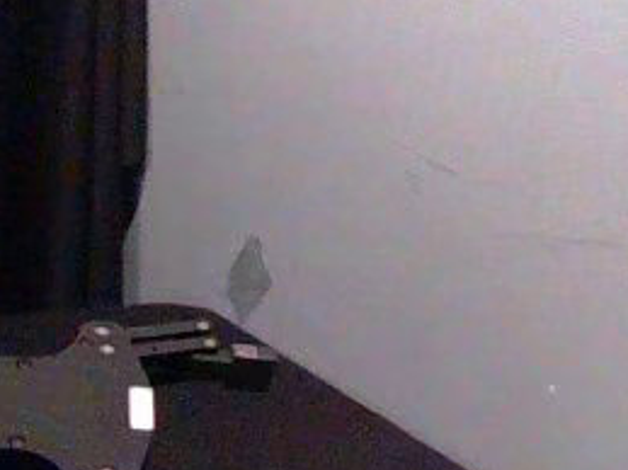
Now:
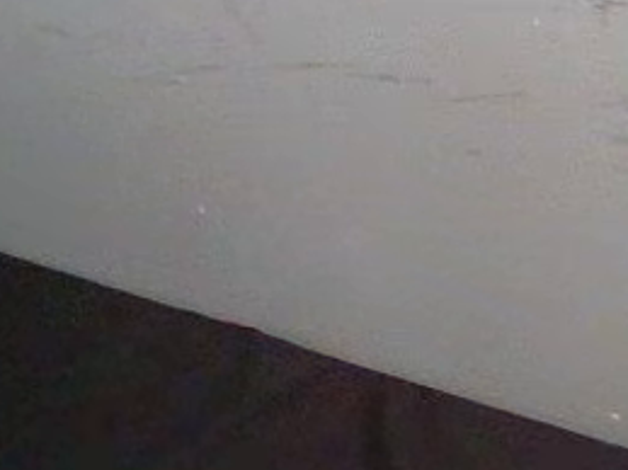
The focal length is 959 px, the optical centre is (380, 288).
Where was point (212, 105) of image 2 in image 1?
[601, 283]
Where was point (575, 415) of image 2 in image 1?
out of view
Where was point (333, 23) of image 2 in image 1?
out of view
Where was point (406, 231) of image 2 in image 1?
out of view
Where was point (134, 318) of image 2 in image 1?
out of view
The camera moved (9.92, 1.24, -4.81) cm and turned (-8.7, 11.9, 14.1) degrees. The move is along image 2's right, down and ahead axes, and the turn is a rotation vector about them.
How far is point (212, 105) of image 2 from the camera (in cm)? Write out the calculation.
Match in image 1: (601, 283)
Lens distortion: small
With the camera's turn undone = (601, 283) rotated by (8.7, -11.9, -14.1) degrees = (376, 110)
Shift in x = 376 − 212 = 164 px
Pixels from centre = 376 − 380 = -4 px
Depth = (focal length × move right − pixels from centre × move ahead) ÷ shift = (959 × 9.92 − (-4) × (-4.81)) ÷ 164 = (9513.28 − 19.24) ÷ 164 = 9494.04 ÷ 164 = 57.9 cm
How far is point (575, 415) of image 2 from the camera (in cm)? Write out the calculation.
Match in image 1: out of view, so can't triangulate
Depth by eye ≈ 50.7 cm
